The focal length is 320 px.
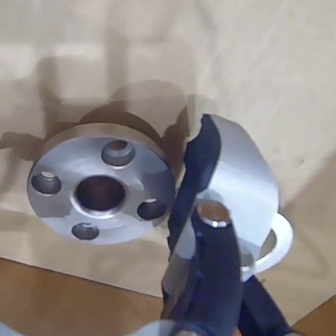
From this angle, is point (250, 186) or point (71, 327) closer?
point (250, 186)

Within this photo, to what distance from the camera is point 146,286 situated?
0.20 metres

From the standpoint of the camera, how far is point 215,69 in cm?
11.7

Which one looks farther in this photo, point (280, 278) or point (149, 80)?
point (280, 278)

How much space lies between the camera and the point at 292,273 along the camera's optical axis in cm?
20.1

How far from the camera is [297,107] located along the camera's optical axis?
132mm

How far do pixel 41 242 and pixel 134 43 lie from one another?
11.9cm

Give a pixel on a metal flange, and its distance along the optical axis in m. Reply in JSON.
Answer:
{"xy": [100, 197], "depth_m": 0.118}

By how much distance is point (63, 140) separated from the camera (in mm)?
102

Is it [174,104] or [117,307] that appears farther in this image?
[117,307]

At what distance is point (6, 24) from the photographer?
0.10 meters

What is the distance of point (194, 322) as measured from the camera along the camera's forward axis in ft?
0.23

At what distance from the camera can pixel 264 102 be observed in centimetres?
12.9

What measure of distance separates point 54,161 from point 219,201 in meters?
0.06

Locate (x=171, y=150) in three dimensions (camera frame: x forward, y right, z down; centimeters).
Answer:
(13.7, 0.0, -0.7)

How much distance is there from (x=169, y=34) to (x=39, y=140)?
6.7 cm

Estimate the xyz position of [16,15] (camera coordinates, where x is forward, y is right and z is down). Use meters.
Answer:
(0.094, -0.051, -0.052)

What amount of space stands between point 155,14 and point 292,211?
0.12 metres
